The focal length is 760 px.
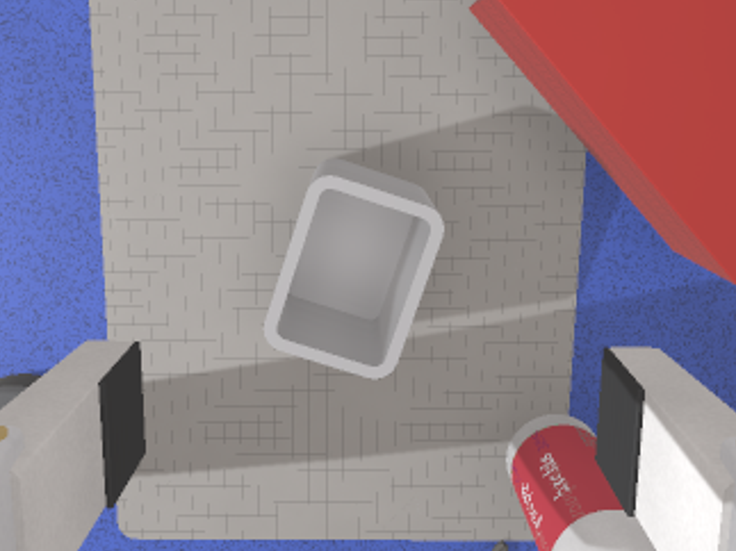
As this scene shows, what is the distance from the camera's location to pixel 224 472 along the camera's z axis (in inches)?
19.70

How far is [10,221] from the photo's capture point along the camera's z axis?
0.458 meters

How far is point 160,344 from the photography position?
477 millimetres

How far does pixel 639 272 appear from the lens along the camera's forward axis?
1.555 ft

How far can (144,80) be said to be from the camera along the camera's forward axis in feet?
1.430

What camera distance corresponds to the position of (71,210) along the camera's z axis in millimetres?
457

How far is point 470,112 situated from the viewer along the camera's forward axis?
1.458 ft

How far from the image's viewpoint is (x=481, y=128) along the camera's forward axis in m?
0.447

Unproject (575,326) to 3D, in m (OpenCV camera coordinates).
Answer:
(0.129, 0.031, 0.482)

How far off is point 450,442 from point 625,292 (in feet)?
0.477

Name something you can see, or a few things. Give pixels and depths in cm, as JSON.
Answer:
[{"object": "box", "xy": [671, 80], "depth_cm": 36.4}, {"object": "bin", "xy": [354, 269], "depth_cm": 46.4}, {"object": "bottle", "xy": [595, 545], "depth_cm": 37.0}]

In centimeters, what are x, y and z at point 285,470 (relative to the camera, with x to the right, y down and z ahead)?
(-5.3, 12.4, 50.1)
